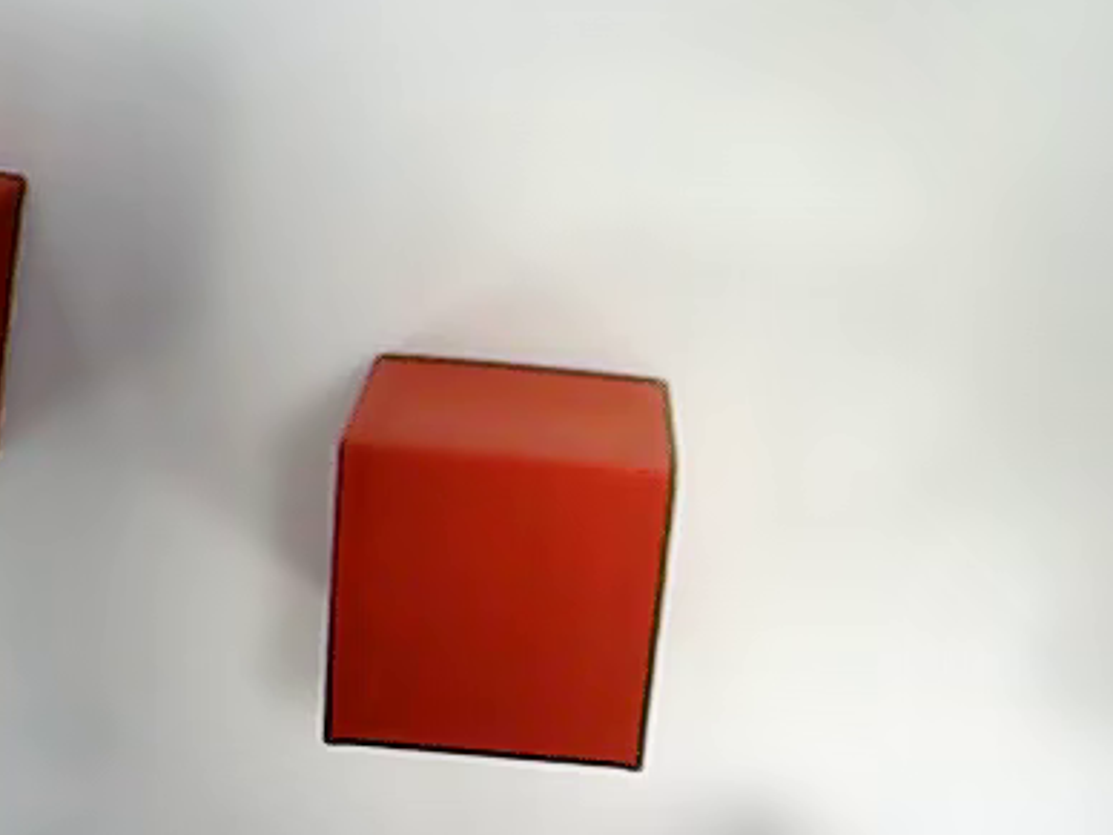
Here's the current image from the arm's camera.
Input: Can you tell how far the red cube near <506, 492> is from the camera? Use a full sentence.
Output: The photo places the red cube near <506, 492> at a depth of 3.5 inches.
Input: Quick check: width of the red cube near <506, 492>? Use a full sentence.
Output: Width-wise, the red cube near <506, 492> comes in at 0.7 inches.
